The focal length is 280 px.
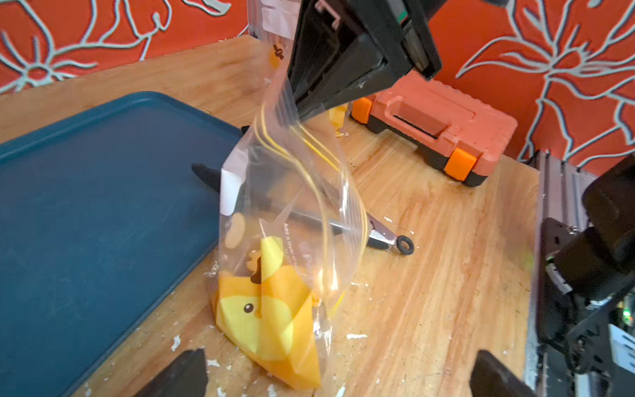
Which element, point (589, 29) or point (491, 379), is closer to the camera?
point (491, 379)

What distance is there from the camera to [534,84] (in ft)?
1.62

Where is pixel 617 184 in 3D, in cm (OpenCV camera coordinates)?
(28.3, -1.3, 24.0)

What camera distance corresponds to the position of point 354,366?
23.3 cm

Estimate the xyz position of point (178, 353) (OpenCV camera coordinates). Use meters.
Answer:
(-0.109, 0.115, 0.227)

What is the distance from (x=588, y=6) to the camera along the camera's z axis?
40.8cm

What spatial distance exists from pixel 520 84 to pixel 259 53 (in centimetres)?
54.4

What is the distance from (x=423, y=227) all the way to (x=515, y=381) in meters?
0.29

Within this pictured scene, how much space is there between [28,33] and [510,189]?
760 millimetres

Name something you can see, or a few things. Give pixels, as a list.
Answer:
- bag [311,172]

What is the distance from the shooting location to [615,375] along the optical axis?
24.4 centimetres

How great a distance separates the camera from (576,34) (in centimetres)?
42.9

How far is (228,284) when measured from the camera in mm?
209

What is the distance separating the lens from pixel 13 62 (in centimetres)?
44.9

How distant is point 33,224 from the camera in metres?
0.28

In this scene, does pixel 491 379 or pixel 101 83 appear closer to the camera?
pixel 491 379

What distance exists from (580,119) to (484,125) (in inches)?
8.32

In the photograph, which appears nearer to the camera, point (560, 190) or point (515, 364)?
point (515, 364)
